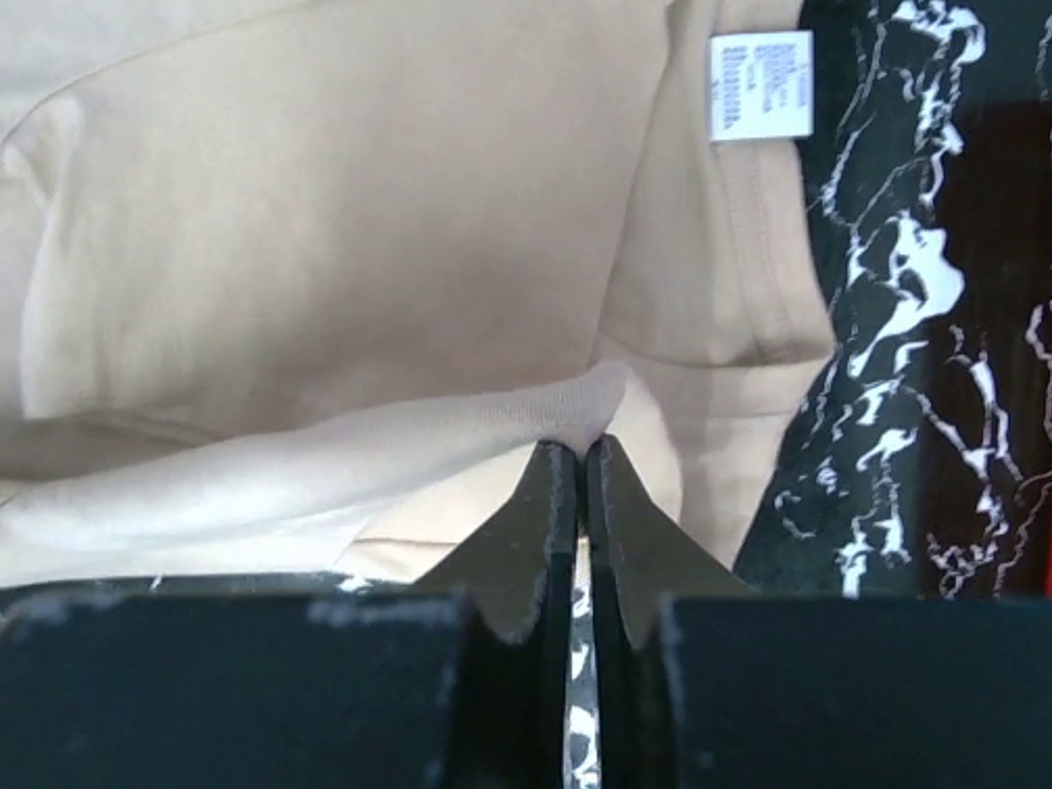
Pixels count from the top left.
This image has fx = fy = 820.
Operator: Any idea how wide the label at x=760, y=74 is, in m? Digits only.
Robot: 0.030
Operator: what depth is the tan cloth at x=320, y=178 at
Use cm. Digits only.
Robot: 25.5
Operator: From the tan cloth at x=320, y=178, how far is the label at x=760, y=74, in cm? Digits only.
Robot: 13.9
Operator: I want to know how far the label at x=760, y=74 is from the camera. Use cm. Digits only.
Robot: 24.4
